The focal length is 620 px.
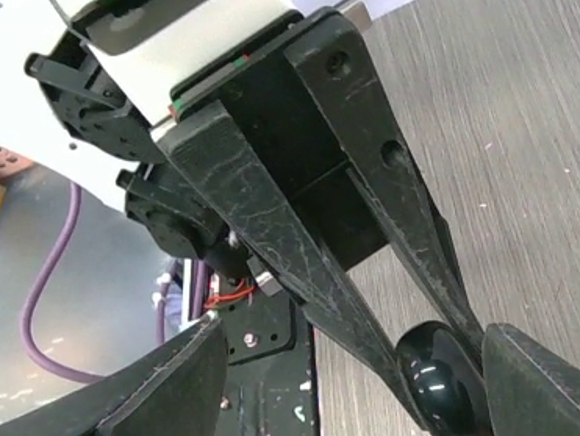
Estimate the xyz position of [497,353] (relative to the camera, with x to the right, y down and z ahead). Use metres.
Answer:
(0.045, 0.030, 0.128)

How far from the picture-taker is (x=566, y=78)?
47.2 cm

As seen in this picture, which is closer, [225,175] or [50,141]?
[225,175]

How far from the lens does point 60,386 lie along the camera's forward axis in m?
0.596

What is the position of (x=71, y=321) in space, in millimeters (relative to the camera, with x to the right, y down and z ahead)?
(-219, 105, 640)

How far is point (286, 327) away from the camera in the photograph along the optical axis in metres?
0.479

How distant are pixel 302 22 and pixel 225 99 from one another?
0.033 meters

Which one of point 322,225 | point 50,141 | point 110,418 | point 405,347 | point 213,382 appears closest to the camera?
point 110,418

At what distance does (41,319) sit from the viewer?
2.190 ft

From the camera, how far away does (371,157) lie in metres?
0.192

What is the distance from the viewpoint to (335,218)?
23.1 centimetres

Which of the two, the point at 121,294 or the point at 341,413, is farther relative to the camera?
the point at 121,294

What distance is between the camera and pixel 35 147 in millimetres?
423

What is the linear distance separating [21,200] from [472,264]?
0.613 meters

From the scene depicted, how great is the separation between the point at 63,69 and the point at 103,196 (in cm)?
13.4

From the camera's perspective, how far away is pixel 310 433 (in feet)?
1.408

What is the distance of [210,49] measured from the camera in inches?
7.65

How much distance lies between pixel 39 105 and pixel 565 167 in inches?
13.79

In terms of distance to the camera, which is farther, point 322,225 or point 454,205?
point 454,205

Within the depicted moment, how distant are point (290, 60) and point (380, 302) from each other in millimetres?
301

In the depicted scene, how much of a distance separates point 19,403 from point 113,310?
0.128 metres

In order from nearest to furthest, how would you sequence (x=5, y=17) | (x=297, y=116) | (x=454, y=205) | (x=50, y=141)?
(x=297, y=116) < (x=5, y=17) < (x=50, y=141) < (x=454, y=205)

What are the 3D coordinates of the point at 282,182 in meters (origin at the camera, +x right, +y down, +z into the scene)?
(-0.002, -0.012, 0.215)
